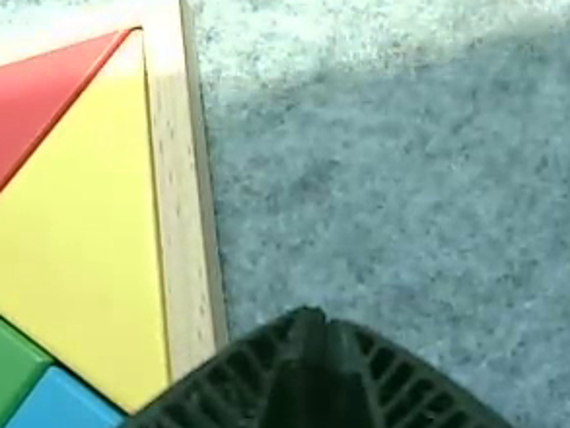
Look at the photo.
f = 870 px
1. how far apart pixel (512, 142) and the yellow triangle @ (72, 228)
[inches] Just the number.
3.7
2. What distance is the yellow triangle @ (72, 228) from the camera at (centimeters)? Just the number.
19.0
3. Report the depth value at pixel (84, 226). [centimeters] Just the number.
19.0
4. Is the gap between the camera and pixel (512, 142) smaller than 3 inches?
no
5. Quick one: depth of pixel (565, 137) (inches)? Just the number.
6.8
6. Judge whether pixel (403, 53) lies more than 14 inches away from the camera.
no
